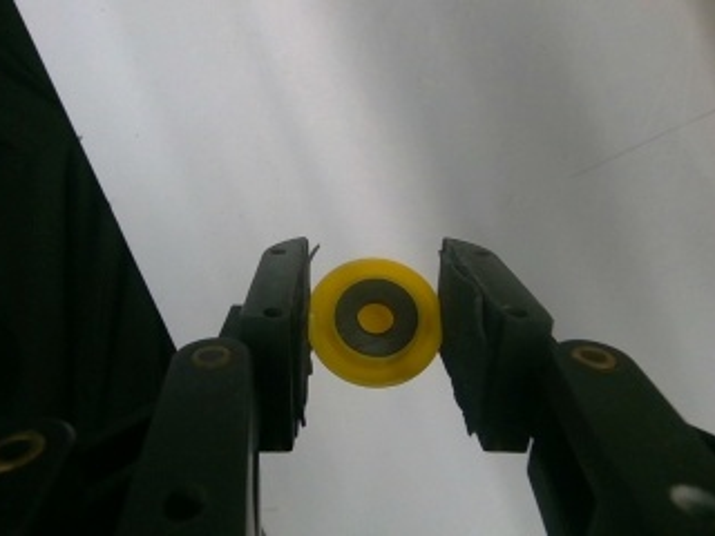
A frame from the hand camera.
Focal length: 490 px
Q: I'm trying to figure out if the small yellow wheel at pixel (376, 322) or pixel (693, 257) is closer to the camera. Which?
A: small yellow wheel at pixel (376, 322)
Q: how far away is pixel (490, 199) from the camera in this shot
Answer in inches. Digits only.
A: 9.3
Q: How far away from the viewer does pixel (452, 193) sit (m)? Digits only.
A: 0.236
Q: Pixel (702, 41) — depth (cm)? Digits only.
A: 22.6
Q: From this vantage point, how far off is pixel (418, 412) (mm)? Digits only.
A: 243
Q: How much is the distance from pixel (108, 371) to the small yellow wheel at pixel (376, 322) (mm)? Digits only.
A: 273
